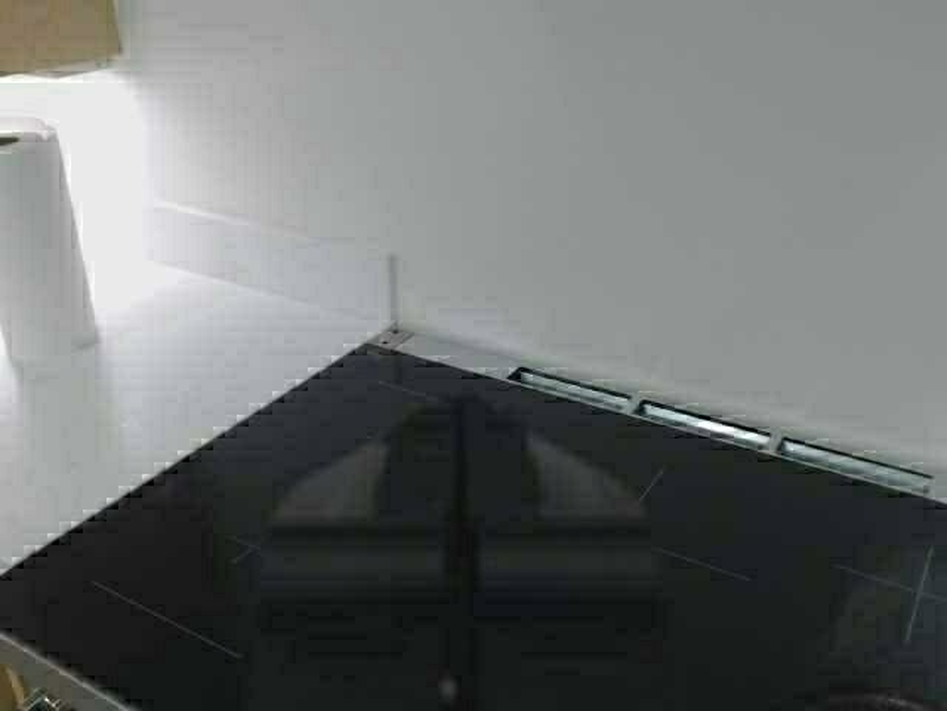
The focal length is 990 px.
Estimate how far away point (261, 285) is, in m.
1.151
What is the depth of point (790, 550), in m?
0.774
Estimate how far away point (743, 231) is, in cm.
84.8
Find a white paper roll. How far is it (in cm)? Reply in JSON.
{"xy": [37, 245], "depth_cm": 96.4}
